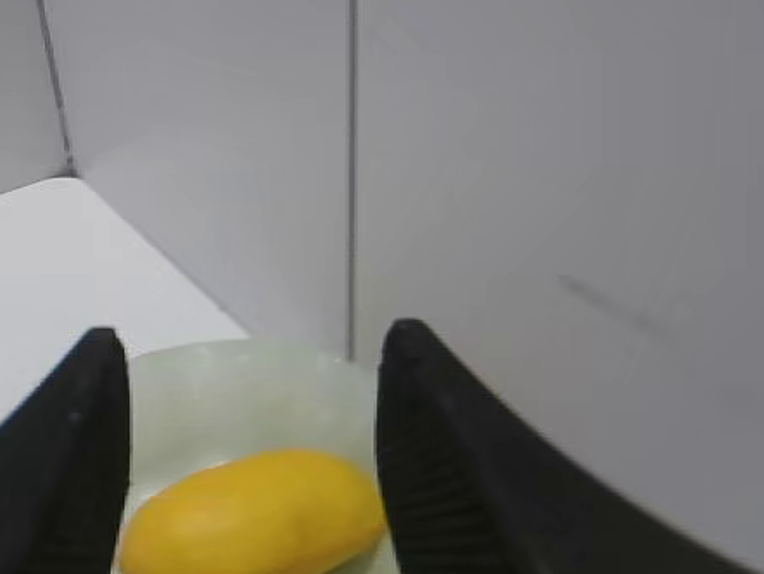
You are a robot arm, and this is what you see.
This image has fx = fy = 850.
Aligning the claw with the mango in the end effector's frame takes 0 centimeters left and 20 centimeters down.
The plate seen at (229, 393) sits 35 centimeters from the gripper's fingertips.
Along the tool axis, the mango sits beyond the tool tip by 18 centimeters.
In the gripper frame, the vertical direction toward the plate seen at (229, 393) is down.
